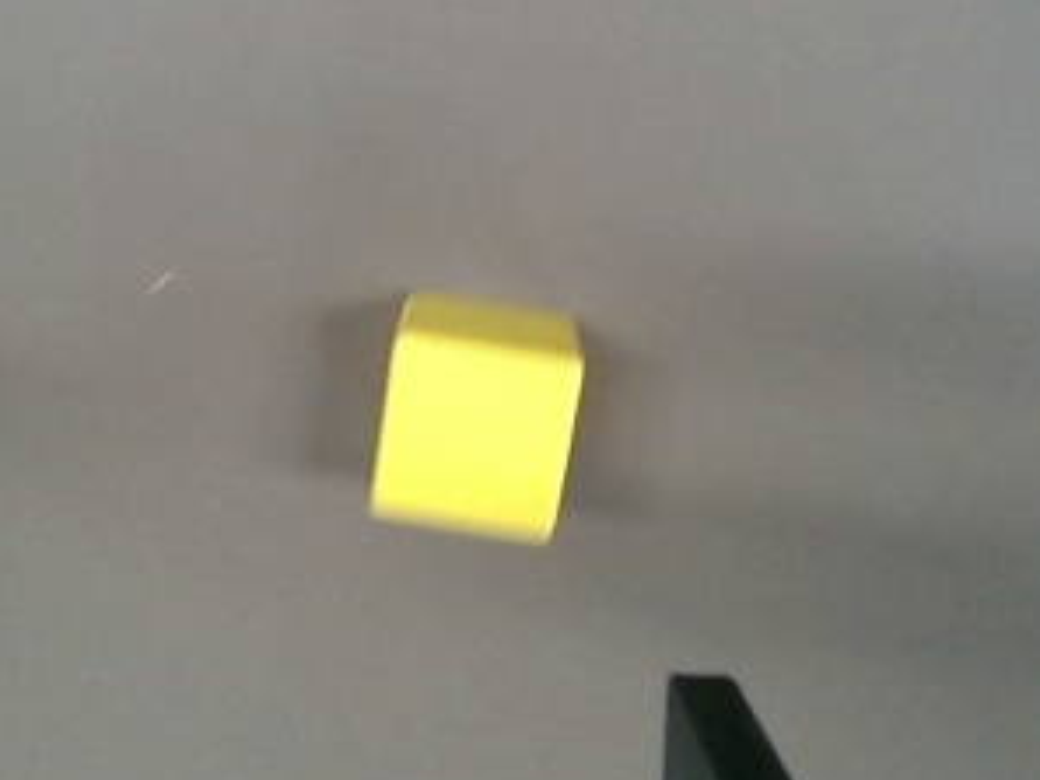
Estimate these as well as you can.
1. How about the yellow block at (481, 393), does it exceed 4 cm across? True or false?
True.
